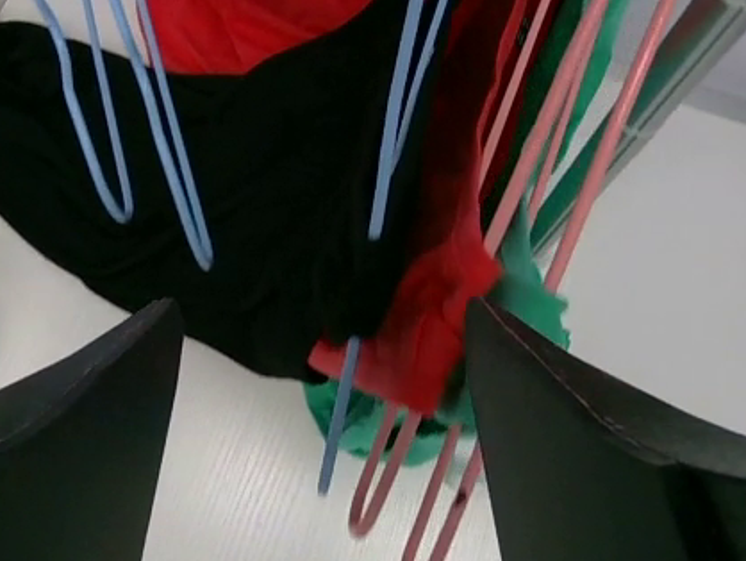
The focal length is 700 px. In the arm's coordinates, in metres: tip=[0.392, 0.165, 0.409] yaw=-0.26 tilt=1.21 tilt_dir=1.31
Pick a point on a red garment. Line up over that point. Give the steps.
Red garment: pixel (407, 360)
Going straight down, the gripper lands at: (319, 424)
Offset right in the image ≈ 0.027 m
Offset up in the image ≈ 0.001 m
Image right, in the arm's axes = (cos(yaw), sin(yaw)) = (cos(-0.26), sin(-0.26)) = (0.966, -0.257)
Image up, in the arm's axes = (-sin(yaw), cos(yaw)) = (0.257, 0.966)
Move = offset right × image right + offset up × image up = 0.027 × (0.966, -0.257) + 0.001 × (0.257, 0.966) = (0.026, -0.006) m
Target = tip + move = (0.392, 0.165) + (0.026, -0.006) = (0.418, 0.159) m
Distance to move = √(0.026² + (-0.006)²) = 0.027 m
Lined up before the move (within 0.02 m)? 0.027 ≥ 0.02, so no
